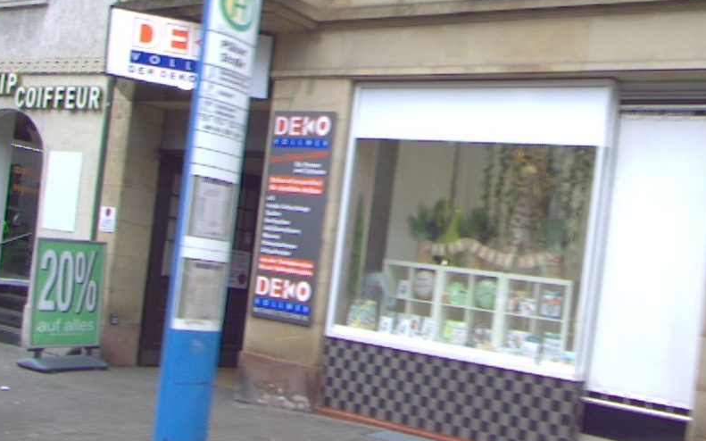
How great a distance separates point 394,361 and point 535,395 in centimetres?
162

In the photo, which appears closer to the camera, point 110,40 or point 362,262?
point 362,262

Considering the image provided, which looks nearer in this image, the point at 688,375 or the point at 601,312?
the point at 688,375

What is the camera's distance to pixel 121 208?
1170cm

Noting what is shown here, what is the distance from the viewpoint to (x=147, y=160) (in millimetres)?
11945

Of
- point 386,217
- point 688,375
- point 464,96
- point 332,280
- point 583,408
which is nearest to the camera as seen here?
point 688,375

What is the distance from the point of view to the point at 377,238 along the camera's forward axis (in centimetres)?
1114

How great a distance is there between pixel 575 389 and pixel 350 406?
8.41ft

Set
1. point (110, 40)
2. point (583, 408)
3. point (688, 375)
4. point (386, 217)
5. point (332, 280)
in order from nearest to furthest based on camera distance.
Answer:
point (688, 375) → point (583, 408) → point (332, 280) → point (386, 217) → point (110, 40)

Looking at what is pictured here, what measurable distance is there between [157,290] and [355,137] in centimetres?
411

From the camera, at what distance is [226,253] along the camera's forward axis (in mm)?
6698

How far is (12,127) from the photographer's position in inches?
572

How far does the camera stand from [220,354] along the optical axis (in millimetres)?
6736

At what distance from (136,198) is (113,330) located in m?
1.63

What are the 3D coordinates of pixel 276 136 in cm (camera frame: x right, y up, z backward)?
(-79, 86, -998)

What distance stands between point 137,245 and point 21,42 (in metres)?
3.54

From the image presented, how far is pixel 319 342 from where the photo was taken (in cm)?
929

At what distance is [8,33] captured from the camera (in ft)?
44.8

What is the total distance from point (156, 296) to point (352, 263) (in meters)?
3.67

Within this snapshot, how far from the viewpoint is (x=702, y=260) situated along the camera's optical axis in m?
7.05

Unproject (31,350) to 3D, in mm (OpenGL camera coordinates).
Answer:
(-3673, -1481, -10858)

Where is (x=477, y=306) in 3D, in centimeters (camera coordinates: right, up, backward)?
(134, -88, -930)

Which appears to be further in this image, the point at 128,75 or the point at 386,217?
the point at 386,217
